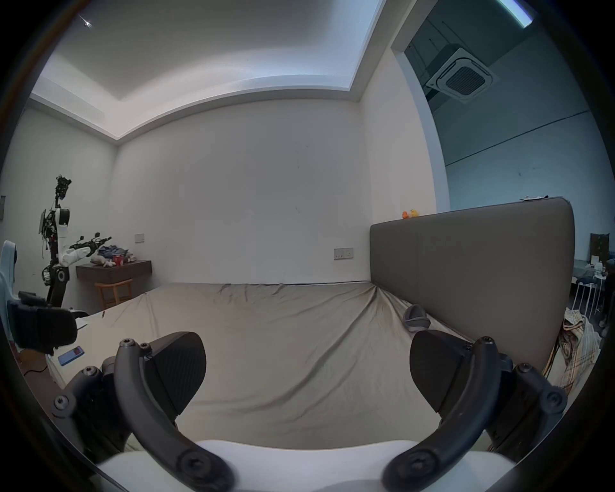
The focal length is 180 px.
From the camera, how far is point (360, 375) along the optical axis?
440 millimetres

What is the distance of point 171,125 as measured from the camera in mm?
1407

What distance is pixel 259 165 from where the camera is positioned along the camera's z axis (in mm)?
1499

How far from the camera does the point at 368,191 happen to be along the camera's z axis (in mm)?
1535

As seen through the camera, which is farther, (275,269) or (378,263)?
(275,269)

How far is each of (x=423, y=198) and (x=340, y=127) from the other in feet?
3.764

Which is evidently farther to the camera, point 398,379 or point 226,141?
point 226,141

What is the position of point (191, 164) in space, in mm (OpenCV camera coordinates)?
(-1162, -824, 1462)

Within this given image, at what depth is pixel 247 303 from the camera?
43.14 inches

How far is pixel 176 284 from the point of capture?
4.658 ft

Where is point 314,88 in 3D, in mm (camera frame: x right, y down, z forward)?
(69, -1535, 1330)

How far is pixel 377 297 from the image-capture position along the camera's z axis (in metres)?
1.105

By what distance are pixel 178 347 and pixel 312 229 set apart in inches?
59.17

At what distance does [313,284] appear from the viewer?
1531 millimetres

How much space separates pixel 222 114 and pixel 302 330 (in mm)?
2095

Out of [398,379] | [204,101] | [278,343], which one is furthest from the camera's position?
[204,101]

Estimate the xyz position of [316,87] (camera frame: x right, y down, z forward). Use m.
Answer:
(0.085, -1.551, 1.329)

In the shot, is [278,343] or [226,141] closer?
[278,343]

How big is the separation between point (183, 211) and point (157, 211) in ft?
1.198

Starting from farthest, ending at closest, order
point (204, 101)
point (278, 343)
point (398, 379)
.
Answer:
point (204, 101), point (278, 343), point (398, 379)

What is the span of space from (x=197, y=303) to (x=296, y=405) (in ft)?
3.239

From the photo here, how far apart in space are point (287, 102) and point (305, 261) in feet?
5.259

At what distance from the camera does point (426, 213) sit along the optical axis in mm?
823
